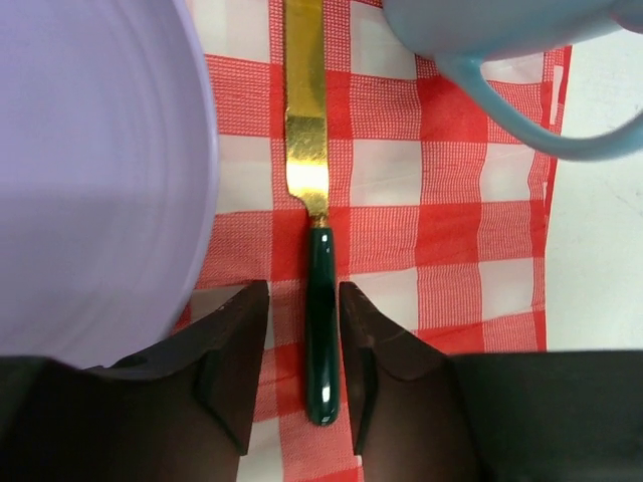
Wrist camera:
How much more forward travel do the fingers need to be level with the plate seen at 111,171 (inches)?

0.7 in

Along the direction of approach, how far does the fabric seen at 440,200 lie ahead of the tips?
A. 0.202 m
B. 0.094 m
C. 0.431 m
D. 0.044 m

D

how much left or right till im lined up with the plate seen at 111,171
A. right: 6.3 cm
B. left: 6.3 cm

B

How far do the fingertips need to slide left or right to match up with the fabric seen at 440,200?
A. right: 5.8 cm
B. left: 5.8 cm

A

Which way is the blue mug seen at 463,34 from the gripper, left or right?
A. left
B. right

B

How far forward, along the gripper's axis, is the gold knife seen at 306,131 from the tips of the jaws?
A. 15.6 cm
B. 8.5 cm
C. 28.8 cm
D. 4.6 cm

D

